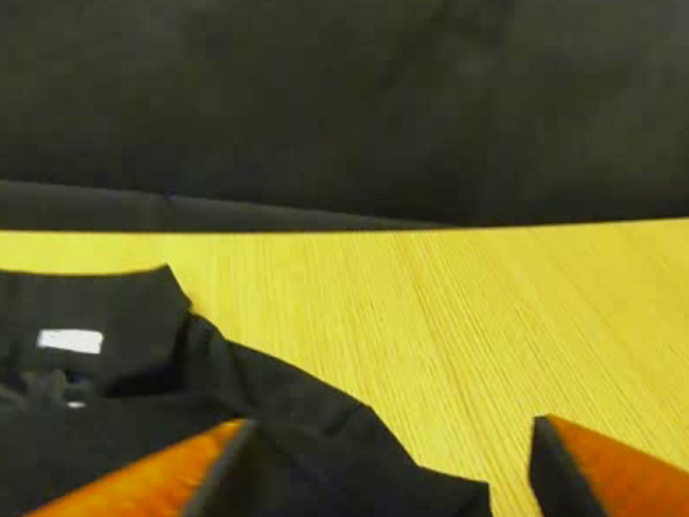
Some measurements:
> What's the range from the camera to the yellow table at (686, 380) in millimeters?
311 mm.
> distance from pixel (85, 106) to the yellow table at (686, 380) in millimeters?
557 mm.
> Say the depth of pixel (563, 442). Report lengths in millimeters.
130 mm.
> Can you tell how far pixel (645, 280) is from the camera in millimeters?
396 mm.
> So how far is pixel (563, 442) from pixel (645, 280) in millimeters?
324 mm.
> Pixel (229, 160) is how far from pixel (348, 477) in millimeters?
347 mm.
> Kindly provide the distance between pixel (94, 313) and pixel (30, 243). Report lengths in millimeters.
138 mm.
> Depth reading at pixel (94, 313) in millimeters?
310 mm.
